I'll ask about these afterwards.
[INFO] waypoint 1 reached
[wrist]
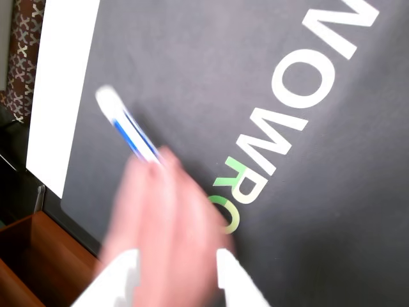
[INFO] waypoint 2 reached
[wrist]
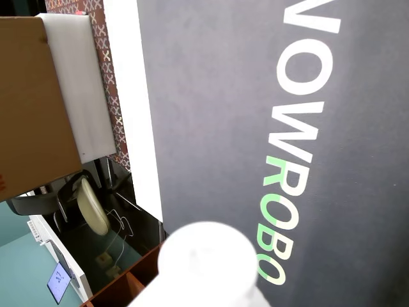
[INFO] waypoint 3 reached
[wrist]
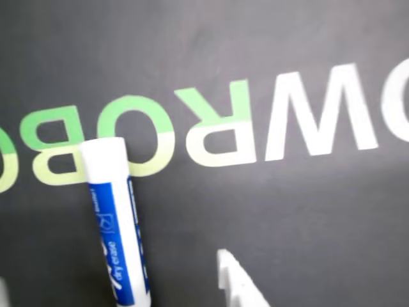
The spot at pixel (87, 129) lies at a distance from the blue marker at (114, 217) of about 1.8 in.
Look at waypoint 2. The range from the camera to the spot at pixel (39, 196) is 72.4 in.
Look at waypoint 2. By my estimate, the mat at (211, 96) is 9.2 in from the camera.
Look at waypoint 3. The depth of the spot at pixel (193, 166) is 4.4 in.
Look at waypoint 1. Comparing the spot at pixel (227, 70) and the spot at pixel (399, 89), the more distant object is the spot at pixel (227, 70).
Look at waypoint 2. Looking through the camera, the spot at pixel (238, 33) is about 7.6 in away.
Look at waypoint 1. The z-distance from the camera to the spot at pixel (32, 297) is 46.6 in.
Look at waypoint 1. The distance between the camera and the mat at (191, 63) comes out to 7.5 in.
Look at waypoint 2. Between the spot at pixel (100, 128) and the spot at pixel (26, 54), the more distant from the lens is the spot at pixel (100, 128).
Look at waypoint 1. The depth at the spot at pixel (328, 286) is 7.4 in.
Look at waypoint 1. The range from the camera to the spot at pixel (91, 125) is 10.1 in.
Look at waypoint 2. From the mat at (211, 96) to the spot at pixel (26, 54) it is 21.3 in.
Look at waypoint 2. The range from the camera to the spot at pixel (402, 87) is 5.3 in.
